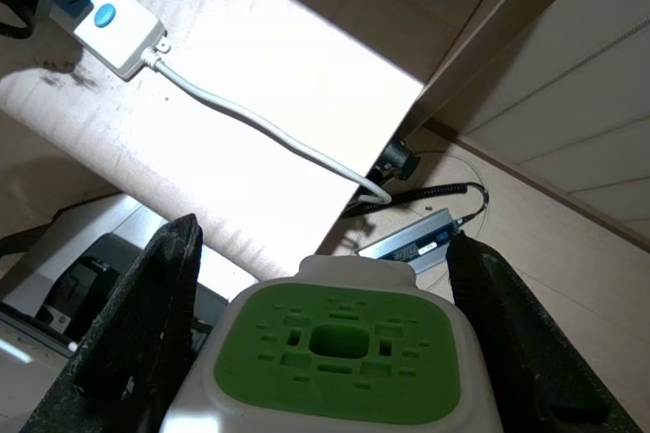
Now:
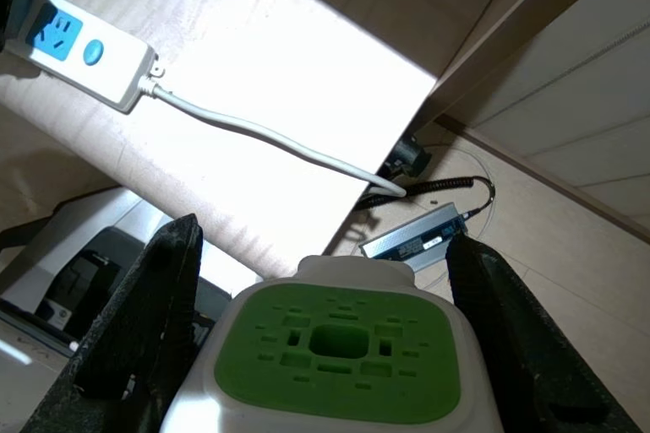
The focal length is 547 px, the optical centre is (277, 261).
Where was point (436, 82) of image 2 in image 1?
[423, 87]
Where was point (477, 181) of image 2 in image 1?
[470, 188]
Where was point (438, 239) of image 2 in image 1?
[433, 244]
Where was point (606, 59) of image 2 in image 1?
[593, 66]
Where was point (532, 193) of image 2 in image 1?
[525, 199]
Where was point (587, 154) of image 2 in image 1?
[578, 160]
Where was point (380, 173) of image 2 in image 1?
[370, 176]
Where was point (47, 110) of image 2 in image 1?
[47, 117]
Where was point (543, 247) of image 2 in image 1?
[538, 252]
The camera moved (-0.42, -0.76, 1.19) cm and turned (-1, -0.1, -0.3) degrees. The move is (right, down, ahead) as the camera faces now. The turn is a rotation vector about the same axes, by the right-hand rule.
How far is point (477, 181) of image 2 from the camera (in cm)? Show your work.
Same point in image 1: (470, 188)
Lens distortion: small
Without the rotation = (470, 188) rotated by (1, 0.1, 0.3) degrees = (472, 179)
Disparity in x = 472 - 477 = -5 px, too small to triangulate
Estimated depth ~ 113.9 cm
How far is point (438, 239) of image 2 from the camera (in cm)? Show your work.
Same point in image 1: (433, 244)
Lens distortion: small
Without the rotation = (433, 244) rotated by (1, 0.1, 0.3) degrees = (434, 235)
Disparity in x = 434 - 438 = -4 px, too small to triangulate
Estimated depth ~ 112.2 cm
